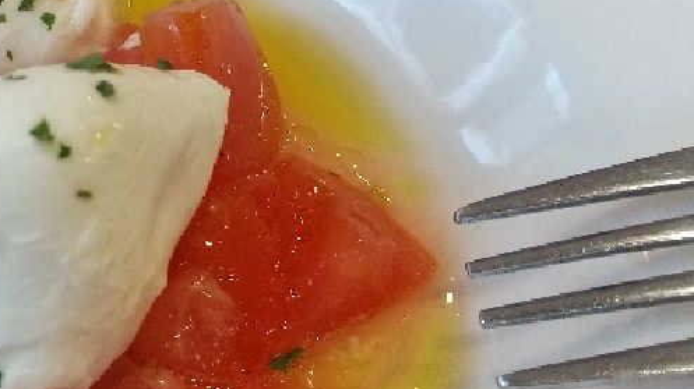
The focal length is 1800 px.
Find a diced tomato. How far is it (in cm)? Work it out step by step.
Pixel: (277, 272)
Edges: (131, 349), (390, 219)
Size in pixels = sqrt((390 - 131)^2 + (349 - 219)^2) = 290 px
True size: about 2.8 cm
Depth = focal length * true size / size in pixels = 1800 * 2.8 / 290 = 17.4 cm
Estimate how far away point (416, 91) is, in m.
0.193
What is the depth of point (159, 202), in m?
0.168
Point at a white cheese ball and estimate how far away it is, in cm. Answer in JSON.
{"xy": [35, 219], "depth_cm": 15.8}
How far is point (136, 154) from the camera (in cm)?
16.4
